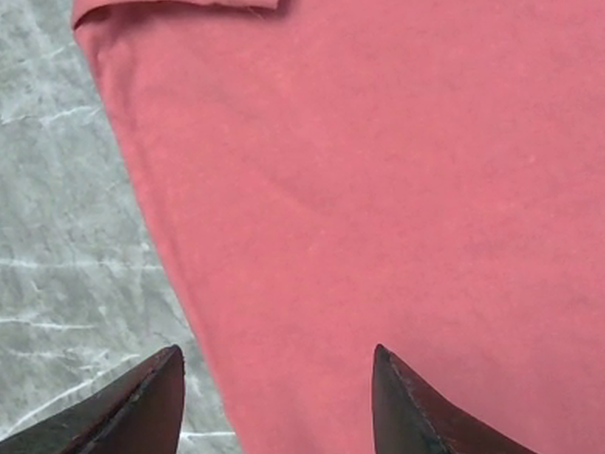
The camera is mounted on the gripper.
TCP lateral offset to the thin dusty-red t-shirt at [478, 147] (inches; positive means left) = -3.0
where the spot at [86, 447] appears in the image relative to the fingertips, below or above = below
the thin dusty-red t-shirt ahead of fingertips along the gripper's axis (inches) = 4.7
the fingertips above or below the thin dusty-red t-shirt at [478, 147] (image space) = below
